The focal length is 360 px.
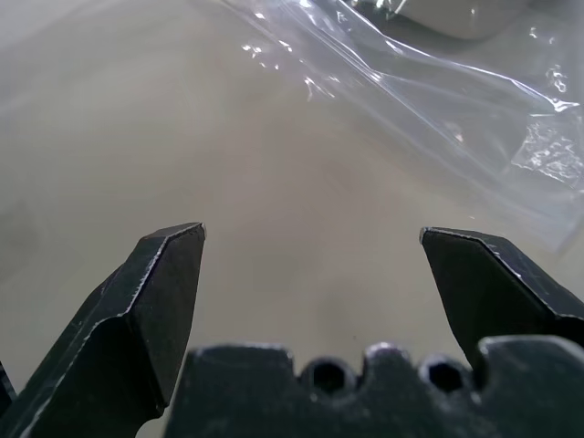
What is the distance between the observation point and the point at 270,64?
0.713 ft

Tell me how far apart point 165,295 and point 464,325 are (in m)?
0.07

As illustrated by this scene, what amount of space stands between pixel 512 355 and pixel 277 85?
0.19m

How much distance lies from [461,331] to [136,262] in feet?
0.23

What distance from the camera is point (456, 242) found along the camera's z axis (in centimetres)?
8.2

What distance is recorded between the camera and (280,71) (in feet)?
0.70

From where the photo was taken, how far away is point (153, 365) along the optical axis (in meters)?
0.06

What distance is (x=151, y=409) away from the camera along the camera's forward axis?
2.59 inches

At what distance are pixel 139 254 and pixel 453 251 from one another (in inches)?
2.68

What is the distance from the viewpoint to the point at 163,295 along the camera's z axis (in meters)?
0.07

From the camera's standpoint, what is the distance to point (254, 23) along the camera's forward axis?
23.2cm

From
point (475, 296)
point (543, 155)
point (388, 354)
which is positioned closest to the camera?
point (388, 354)

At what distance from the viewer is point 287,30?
224 mm

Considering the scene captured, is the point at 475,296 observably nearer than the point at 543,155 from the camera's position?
Yes

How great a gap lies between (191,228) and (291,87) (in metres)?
0.15

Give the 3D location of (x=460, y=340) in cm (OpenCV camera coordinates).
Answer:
(3.9, 2.8, 8.2)

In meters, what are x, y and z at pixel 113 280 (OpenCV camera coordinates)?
(-0.031, 0.011, 0.064)

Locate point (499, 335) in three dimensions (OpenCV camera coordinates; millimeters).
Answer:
(40, 22, 68)

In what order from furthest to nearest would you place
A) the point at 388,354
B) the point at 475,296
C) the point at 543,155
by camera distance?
the point at 543,155
the point at 475,296
the point at 388,354

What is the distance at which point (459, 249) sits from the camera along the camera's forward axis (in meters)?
0.08

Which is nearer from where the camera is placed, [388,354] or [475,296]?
[388,354]

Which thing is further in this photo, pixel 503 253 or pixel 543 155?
pixel 543 155
